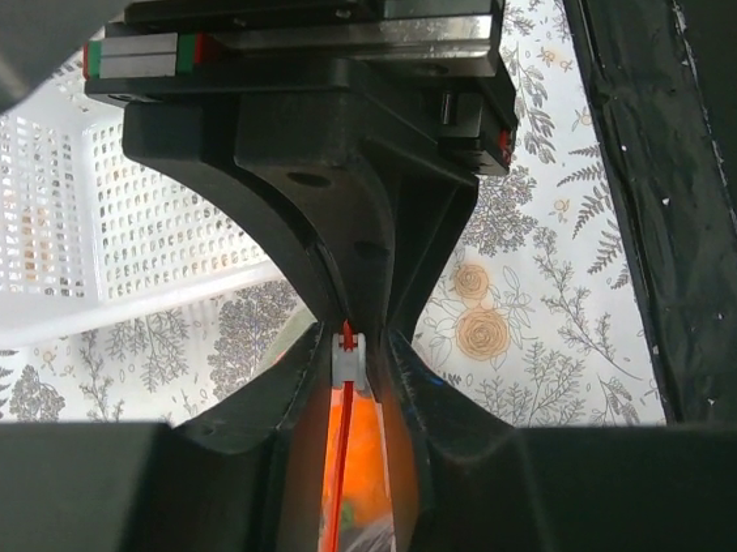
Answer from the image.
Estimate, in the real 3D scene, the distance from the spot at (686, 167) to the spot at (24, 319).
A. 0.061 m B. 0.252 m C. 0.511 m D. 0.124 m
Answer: C
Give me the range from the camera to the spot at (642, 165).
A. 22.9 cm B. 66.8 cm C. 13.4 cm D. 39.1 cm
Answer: D
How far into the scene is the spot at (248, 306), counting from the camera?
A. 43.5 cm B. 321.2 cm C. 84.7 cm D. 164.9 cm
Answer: A
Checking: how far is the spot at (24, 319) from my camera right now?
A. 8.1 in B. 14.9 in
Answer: B
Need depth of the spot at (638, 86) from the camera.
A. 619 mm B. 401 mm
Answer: B
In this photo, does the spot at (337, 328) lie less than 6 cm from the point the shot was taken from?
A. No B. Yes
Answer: A
